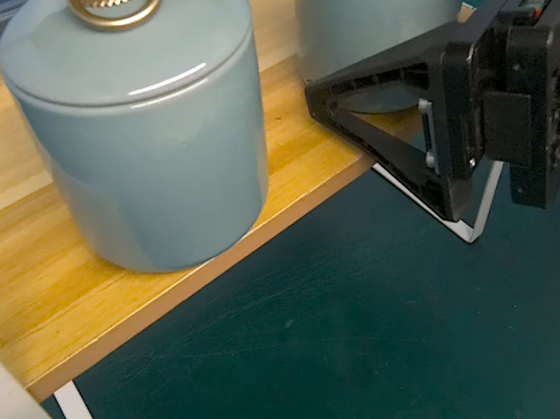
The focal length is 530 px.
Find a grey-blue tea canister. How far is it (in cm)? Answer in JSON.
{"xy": [127, 52], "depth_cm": 13.8}
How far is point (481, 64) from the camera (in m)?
0.163
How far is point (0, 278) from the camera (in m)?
0.191
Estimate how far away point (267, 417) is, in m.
0.309
